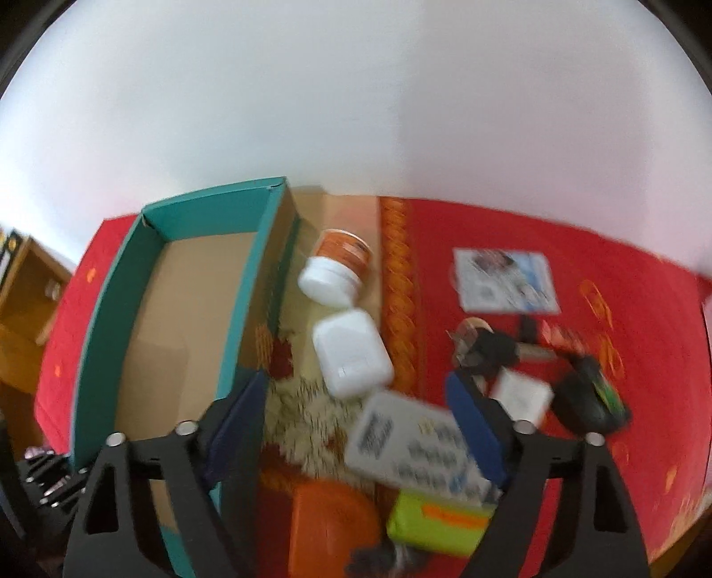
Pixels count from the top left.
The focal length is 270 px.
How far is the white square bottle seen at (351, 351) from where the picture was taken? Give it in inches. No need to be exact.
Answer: ~7 inches
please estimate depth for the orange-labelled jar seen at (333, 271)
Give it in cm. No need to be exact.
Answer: ~18 centimetres
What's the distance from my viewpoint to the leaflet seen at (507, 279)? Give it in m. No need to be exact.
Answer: ~0.20 metres
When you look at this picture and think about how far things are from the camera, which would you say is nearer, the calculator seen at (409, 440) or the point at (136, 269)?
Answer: the calculator seen at (409, 440)
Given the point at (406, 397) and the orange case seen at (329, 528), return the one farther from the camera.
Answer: the point at (406, 397)
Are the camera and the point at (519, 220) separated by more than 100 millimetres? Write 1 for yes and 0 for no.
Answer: 1
